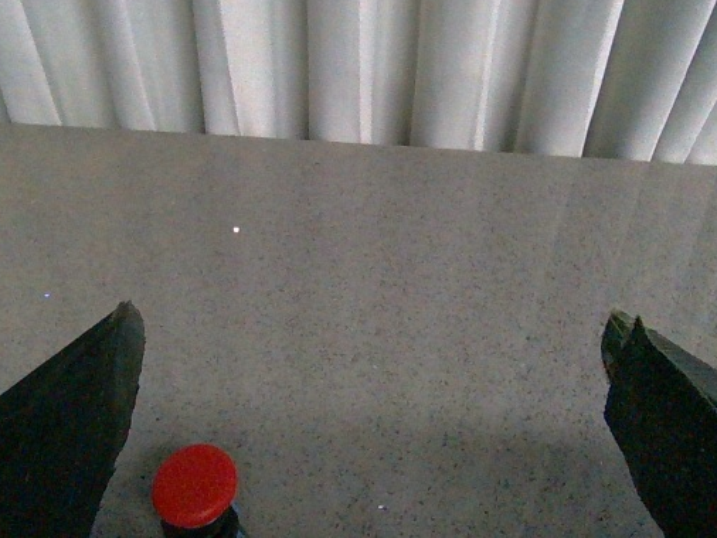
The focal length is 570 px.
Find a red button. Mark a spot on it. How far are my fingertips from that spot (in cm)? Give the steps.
Where the fingertips would meet: pixel (366, 325), depth ≈ 10.2 cm
Red button: pixel (194, 487), depth ≈ 25.1 cm
Ahead = object depth - fingertip depth = 25.1 - 10.2 = 14.9 cm
Right of the fingertips ≈ -6.3 cm
Down from the fingertips ≈ 10.4 cm
Distance = sqrt(ahead^2 + right^2 + down^2) = sqrt(14.9^2 + (-6.3)^2 + 10.4^2) = 19.2 cm
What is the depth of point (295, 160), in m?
0.70
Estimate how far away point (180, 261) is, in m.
0.51
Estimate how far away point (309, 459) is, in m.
0.34
